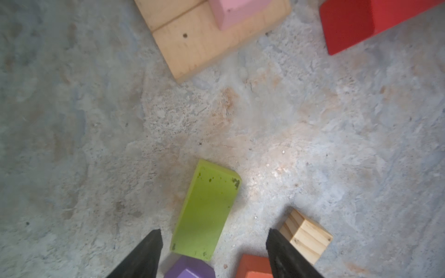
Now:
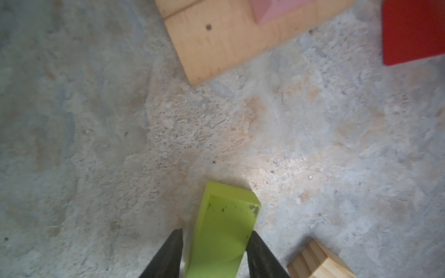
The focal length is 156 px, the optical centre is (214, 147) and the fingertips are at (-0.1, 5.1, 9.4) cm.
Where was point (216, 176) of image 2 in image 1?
[203, 156]
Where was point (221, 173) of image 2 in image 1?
[207, 153]
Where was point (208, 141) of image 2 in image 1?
[194, 126]
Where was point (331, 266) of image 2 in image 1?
[309, 227]
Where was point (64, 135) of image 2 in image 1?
[77, 129]
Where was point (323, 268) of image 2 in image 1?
[302, 230]
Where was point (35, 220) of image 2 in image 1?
[52, 204]
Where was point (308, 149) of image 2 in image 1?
[278, 128]
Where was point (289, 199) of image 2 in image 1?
[268, 173]
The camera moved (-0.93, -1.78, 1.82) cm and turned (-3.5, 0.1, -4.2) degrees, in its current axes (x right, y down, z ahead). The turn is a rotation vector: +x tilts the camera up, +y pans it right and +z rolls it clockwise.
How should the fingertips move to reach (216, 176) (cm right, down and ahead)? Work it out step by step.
Match in image 1: (203, 156)
Lens distortion: small
With the camera's turn undone = (203, 156) rotated by (3.5, -0.1, 4.2) degrees = (202, 146)
Parallax in y = 146 − 176 = -30 px
Pixels from centre = 146 − 147 = -1 px
Depth = (focal length × move down − pixels from centre × move ahead) / parallax = (156 × (-1.78) − (-1) × 1.82) / (-30) = (-277.68 − (-1.82)) / (-30) = -275.86 / (-30) = 9.2 cm
Right of the camera = (x − centre x) × depth / focal length = (216 − 214) × 9.2 / 156 = 0.1 cm
Down from the camera = (y − centre y) × depth / focal length = (176 − 147) × 9.2 / 156 = 1.7 cm
Offset = (right, down, depth) − fingertips = (0.1, 1.7, 9.2) − (-0.1, 5.1, 9.4) = (0.2, -3.4, -0.2) cm
Between the fingers? no
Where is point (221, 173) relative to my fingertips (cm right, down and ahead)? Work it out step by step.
Match in image 1: (207, 153)
Lens distortion: small
With the camera's turn undone = (207, 153) rotated by (3.5, -0.1, 4.2) degrees = (207, 143)
Parallax in y = 143 − 173 = -30 px
Pixels from centre = 143 − 147 = -4 px
Depth = (focal length × move down − pixels from centre × move ahead) / parallax = (156 × (-1.78) − (-4) × 1.82) / (-30) = (-277.68 − (-7.28)) / (-30) = -270.4 / (-30) = 9.0 cm
Right of the camera = (x − centre x) × depth / focal length = (221 − 214) × 9.0 / 156 = 0.4 cm
Down from the camera = (y − centre y) × depth / focal length = (173 − 147) × 9.0 / 156 = 1.5 cm
Offset = (right, down, depth) − fingertips = (0.4, 1.5, 9.0) − (-0.1, 5.1, 9.4) = (0.5, -3.6, -0.4) cm
Between the fingers? no
